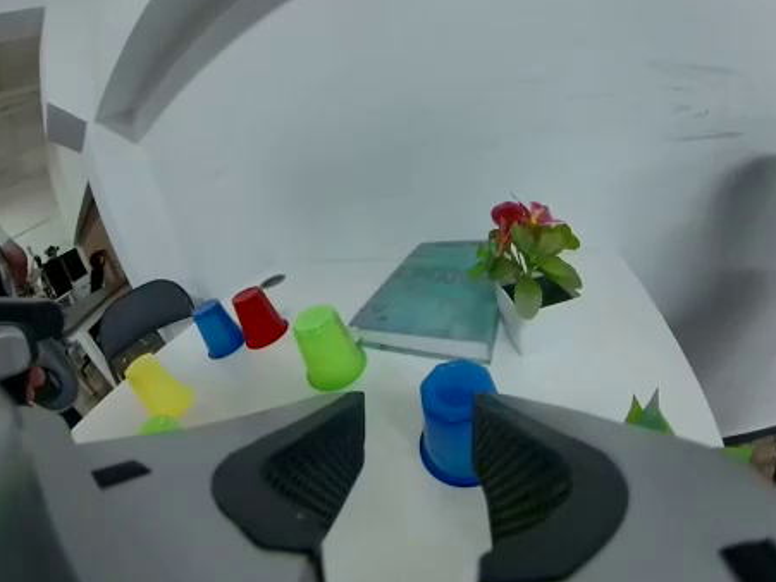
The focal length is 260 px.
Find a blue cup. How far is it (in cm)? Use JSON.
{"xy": [448, 391], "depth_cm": 15.2}
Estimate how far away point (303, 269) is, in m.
0.597
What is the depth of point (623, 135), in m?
0.303
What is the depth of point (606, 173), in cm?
33.8
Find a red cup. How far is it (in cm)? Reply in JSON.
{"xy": [260, 324], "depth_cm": 34.6}
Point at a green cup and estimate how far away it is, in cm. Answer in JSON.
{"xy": [332, 357], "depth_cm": 25.4}
